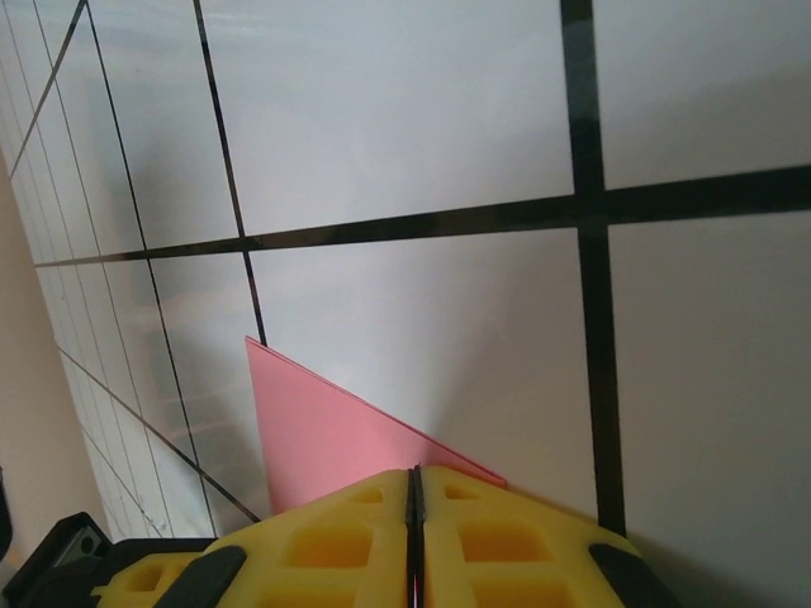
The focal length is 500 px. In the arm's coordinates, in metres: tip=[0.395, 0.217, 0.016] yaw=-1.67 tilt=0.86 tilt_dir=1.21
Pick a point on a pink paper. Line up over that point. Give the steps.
Pink paper: pixel (327, 440)
Going straight down, the gripper lands at: (432, 484)
Gap right in the picture ≈ -0.038 m
Gap up in the picture ≈ -0.006 m, after correcting for the viewing angle (in raw pixels, the point is above the landing spot)
Picture right, in the arm's axes = (cos(yaw), sin(yaw)) = (cos(-1.67), sin(-1.67)) = (-0.099, -0.995)
Picture up, in the arm's axes = (-sin(yaw), cos(yaw)) = (0.995, -0.099)
Move = gap right × picture right + gap up × picture up = -0.038 × (-0.099, -0.995) + (-0.006) × (0.995, -0.099) = (-0.002, 0.038) m
New position = tip + move = (0.395, 0.217) + (-0.002, 0.038) = (0.393, 0.255) m
Length of the move = √((-0.002)² + 0.038²) = 0.038 m
Lined up to begin with (within 0.02 m)? 0.038 ≥ 0.02, so no
